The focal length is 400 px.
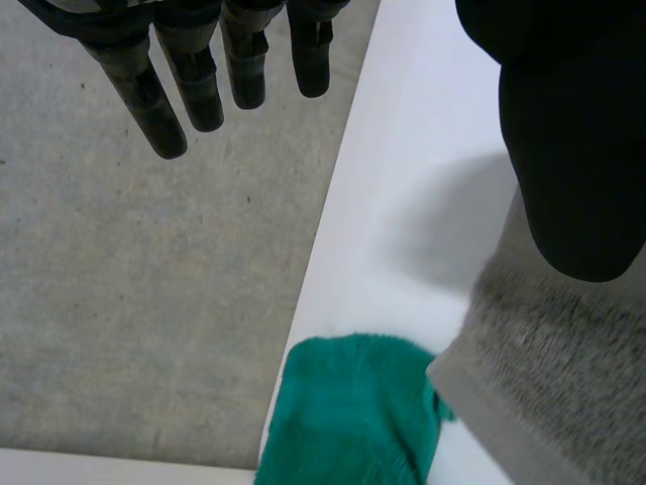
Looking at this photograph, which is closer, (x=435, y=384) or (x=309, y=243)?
(x=435, y=384)

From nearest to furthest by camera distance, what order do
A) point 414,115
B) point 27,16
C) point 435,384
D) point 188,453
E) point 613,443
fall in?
point 613,443 < point 435,384 < point 414,115 < point 27,16 < point 188,453

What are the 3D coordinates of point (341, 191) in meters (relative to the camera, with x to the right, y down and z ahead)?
(0.021, -0.065, 0.476)

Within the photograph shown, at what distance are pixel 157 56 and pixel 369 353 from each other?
435mm

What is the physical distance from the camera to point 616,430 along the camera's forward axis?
126 mm

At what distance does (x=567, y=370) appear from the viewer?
145 millimetres

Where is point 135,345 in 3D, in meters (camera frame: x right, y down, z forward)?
(-0.238, 0.125, 0.497)

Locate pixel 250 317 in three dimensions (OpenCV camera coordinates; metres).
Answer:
(-0.099, 0.097, 0.535)

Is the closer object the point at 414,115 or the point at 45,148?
the point at 414,115

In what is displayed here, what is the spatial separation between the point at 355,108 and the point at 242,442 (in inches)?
18.84

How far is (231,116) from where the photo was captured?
0.503 meters

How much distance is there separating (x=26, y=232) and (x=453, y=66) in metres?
0.482

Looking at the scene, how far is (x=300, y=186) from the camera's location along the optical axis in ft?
1.761

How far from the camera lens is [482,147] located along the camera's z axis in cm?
22.5

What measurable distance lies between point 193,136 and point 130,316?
238mm

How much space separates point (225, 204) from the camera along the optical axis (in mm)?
512

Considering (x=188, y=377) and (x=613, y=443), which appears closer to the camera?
(x=613, y=443)

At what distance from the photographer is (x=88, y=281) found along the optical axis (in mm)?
476

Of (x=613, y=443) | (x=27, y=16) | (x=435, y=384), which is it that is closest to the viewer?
(x=613, y=443)

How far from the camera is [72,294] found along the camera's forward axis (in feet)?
1.549

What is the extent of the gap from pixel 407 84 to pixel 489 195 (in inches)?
7.72

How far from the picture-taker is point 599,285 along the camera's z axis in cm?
14.0

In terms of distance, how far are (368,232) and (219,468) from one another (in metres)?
0.399
